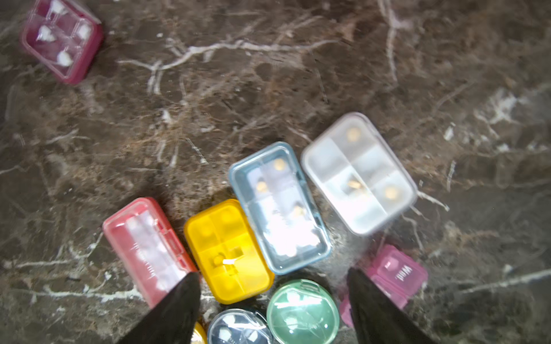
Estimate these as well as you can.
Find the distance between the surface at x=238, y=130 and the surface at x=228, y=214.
around 8.1 centimetres
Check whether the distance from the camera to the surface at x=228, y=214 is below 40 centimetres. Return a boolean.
true
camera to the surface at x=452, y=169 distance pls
around 18.4 centimetres
